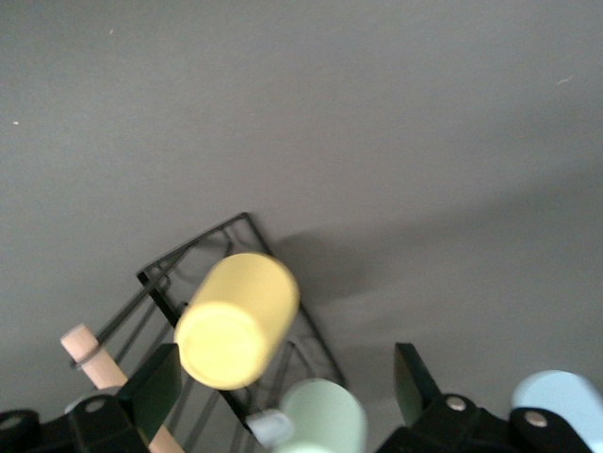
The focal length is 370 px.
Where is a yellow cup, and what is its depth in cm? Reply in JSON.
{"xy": [237, 318], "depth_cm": 21.8}
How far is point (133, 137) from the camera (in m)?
0.337
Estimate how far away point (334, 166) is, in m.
0.338
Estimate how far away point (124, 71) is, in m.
0.319
